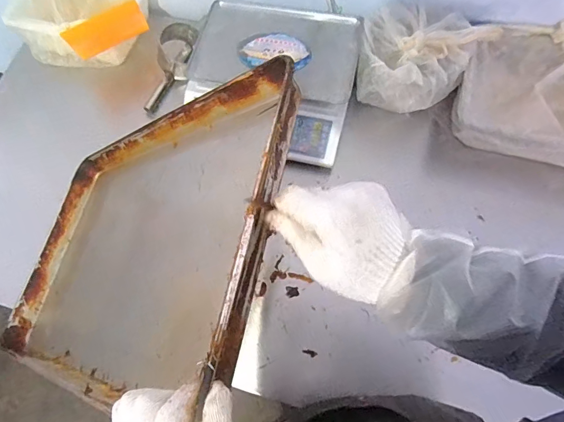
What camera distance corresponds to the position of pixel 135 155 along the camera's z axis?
0.714 metres

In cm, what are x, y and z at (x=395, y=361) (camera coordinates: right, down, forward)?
(18.6, 25.4, 71.3)

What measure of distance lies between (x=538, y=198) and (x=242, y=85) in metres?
0.647

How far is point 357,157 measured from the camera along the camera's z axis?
0.900 metres

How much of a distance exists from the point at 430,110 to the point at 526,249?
339mm

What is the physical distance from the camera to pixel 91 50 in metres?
0.881

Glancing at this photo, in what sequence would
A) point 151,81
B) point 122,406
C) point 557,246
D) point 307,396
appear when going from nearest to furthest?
point 122,406 < point 307,396 < point 557,246 < point 151,81

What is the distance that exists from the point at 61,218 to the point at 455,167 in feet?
2.695

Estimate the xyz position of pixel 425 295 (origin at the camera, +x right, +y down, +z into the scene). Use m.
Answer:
(0.113, 0.067, 0.342)

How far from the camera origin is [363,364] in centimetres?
72.3

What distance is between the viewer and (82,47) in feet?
2.855

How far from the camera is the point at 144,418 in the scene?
0.290m

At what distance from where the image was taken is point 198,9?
1.016m

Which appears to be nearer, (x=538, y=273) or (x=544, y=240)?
(x=538, y=273)

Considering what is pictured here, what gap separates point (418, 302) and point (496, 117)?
674mm

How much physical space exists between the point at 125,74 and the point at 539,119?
91.0 centimetres

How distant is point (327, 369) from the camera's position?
724mm

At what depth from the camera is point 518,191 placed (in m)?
0.844

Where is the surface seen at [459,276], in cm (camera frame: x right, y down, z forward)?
(13.7, 5.1, 33.7)

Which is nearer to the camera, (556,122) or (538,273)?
(538,273)

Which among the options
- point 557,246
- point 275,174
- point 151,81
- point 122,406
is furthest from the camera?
point 151,81

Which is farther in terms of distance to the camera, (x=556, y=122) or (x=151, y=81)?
(x=151, y=81)

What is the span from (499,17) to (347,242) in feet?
2.791
